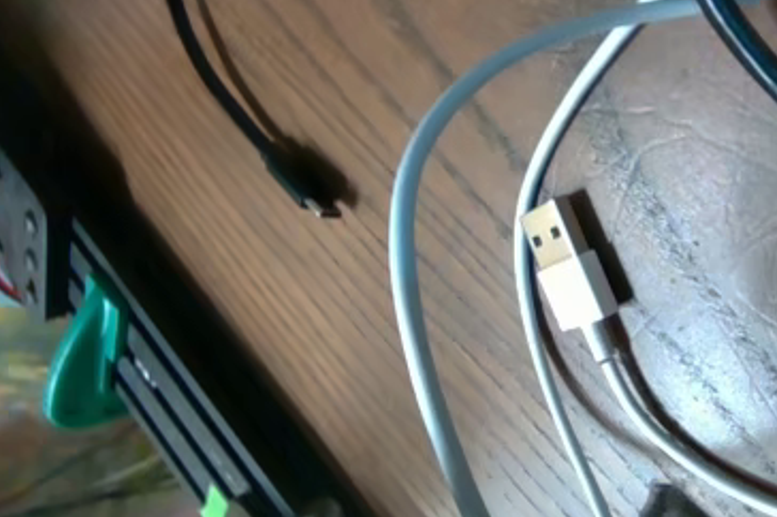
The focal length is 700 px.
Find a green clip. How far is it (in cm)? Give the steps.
Location: (82, 404)
Edge pixels: (58, 352), (122, 352)
Size in pixels = 122 - 58 = 64 px
Physical size ≈ 2.5 cm
Distance = focal length · physical size / size in pixels = 700 · 2.5 / 64 = 27.3 cm
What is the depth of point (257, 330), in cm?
23.4
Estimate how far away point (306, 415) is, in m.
0.229
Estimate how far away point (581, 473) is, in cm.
15.6
